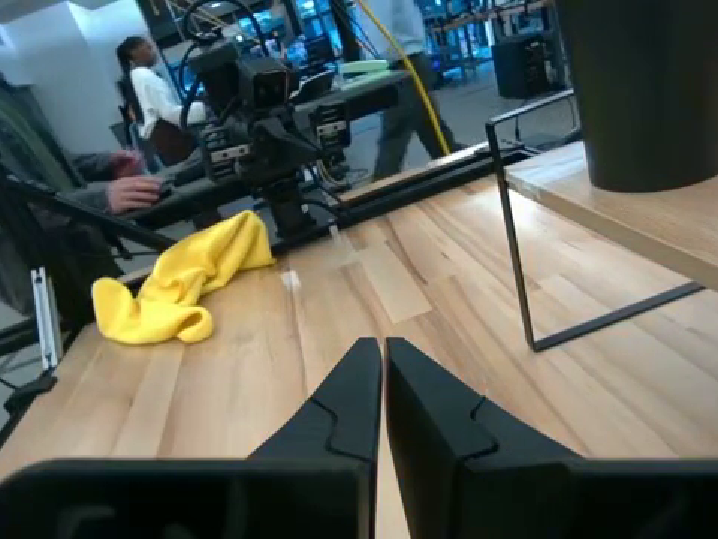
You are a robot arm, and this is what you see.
camera distance the spot at x=72, y=51 minus the spot at x=340, y=136 (cm) = 371.7
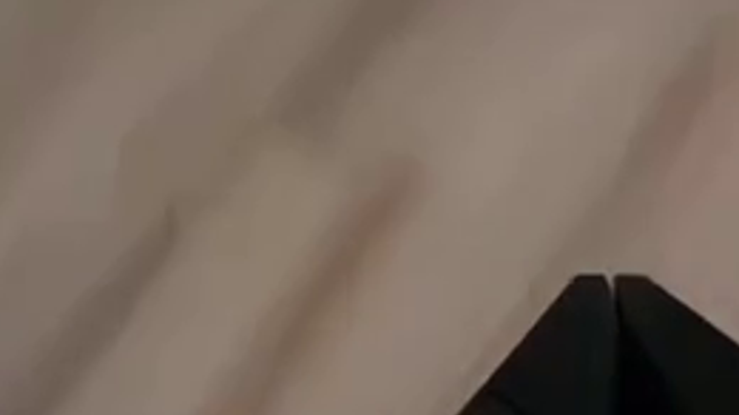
camera distance the spot at x=339, y=331 minus the spot at x=549, y=342 (cm) = 31.3
